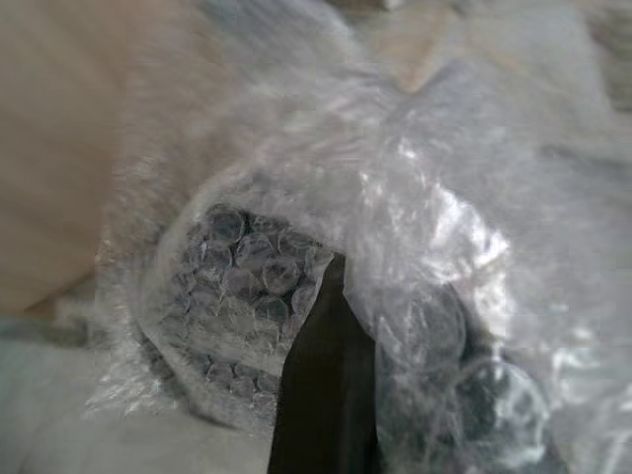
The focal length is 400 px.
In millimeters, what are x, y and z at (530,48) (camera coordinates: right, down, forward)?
(443, -391, 832)

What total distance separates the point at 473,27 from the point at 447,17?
62mm

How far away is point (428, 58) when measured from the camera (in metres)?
0.827

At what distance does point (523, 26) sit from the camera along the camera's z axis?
85.9 cm

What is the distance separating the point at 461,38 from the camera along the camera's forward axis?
0.852 meters

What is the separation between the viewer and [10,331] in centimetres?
83.8

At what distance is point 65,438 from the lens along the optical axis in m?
0.792

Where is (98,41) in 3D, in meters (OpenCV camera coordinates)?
(-0.212, -0.188, 0.385)

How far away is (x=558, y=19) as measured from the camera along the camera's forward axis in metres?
0.861

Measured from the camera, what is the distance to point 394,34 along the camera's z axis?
34.90 inches

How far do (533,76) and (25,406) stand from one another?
3.962 ft

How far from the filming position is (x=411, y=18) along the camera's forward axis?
0.902 meters

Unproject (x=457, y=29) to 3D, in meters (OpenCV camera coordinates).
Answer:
(0.304, -0.451, 0.867)

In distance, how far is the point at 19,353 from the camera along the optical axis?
0.828m

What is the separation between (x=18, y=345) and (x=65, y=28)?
0.739 metres

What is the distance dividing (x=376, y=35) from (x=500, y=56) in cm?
26.4

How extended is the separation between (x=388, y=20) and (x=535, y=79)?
34.4cm

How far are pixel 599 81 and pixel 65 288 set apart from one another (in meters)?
1.165
